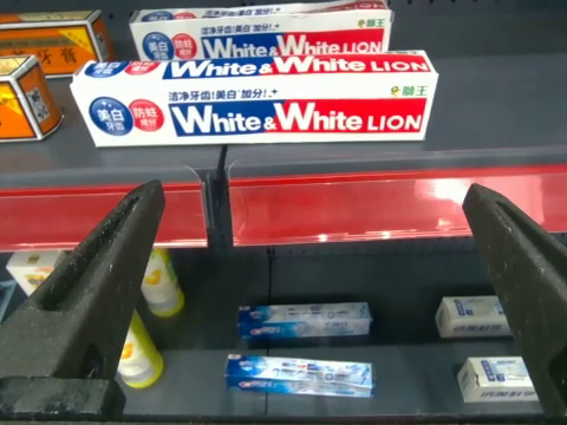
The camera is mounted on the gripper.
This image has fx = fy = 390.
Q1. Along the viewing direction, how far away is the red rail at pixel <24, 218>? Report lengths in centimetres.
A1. 22.8 centimetres

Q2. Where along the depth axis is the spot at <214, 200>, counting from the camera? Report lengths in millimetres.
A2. 230 millimetres

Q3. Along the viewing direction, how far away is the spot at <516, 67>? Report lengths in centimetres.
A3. 31.6 centimetres

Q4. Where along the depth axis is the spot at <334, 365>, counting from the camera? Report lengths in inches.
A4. 21.0 inches

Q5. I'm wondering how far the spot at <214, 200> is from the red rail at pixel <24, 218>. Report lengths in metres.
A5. 0.114 metres

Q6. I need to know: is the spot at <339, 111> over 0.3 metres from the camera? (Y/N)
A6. N

